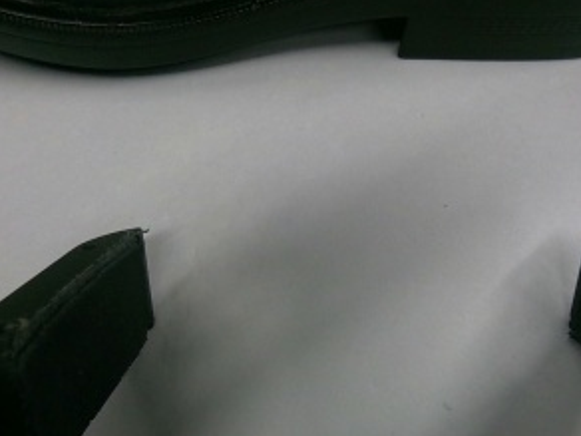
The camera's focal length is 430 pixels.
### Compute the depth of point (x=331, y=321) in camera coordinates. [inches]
From where the picture was taken, point (x=331, y=321) is about 4.2 inches away.

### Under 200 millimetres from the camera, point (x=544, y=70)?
yes

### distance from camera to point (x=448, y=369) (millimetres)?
From the viewpoint of this photo, point (x=448, y=369) is 100 millimetres away.

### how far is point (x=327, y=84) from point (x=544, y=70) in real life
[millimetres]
The Euclidean distance from point (x=544, y=70) to point (x=327, y=84) measures 70 millimetres.

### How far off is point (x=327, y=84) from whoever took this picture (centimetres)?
The z-distance from the camera to point (x=327, y=84) is 13.6 centimetres.

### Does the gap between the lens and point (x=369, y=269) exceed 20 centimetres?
no

